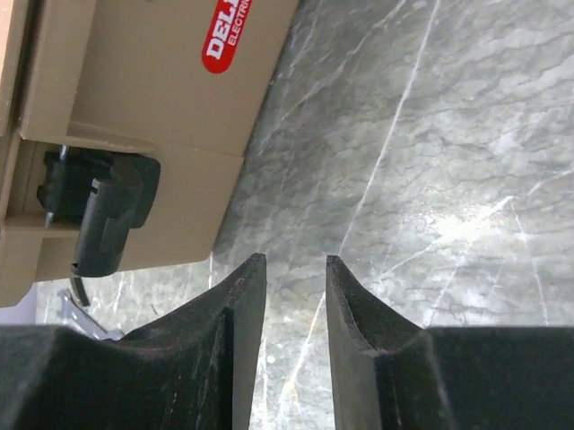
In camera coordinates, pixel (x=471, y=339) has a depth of 3.2 centimetres.
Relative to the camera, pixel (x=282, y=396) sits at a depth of 30.4 centimetres.
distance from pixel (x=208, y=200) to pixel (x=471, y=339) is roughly 30.5 centimetres
